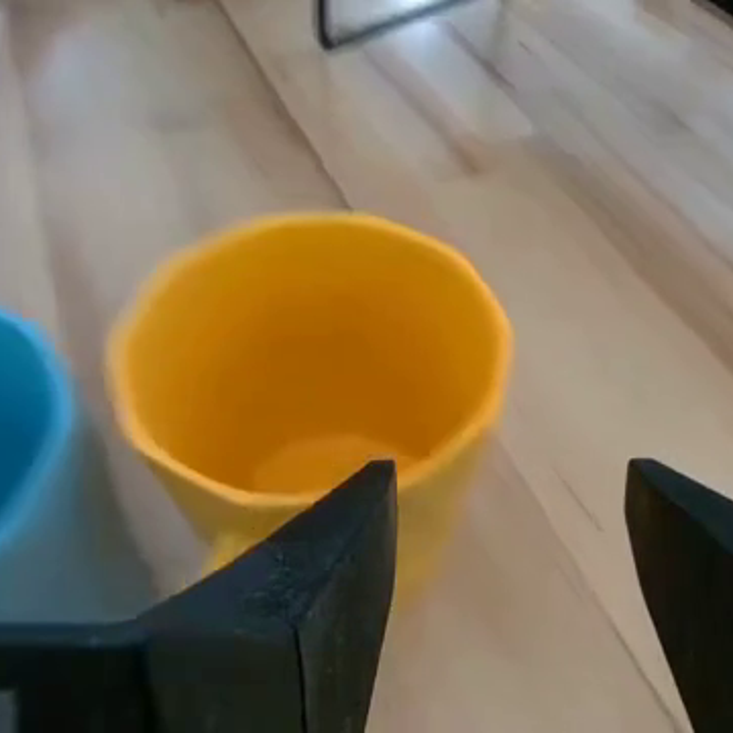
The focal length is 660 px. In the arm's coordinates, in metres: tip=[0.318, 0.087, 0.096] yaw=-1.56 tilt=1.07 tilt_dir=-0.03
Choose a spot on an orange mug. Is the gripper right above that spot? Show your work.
Orange mug: pixel (310, 377)
Where the gripper would land: (469, 677)
Offset right in the picture ≈ -0.053 m
Offset up in the picture ≈ 0.080 m
Picture right, in the arm's axes = (cos(yaw), sin(yaw)) = (cos(-1.56), sin(-1.56)) = (0.011, -1.000)
Picture up, in the arm's axes = (-sin(yaw), cos(yaw)) = (1.000, 0.011)
Move = offset right · picture right + offset up · picture up = -0.053 · (0.011, -1.000) + 0.080 · (1.000, 0.011) = (0.079, 0.054) m
Goal = tip + move = (0.318, 0.087) + (0.079, 0.054) = (0.397, 0.141) m
Distance to move = √(0.079² + 0.054²) = 0.096 m
Lined up (within 0.02 m)? 0.096 ≥ 0.02, so no
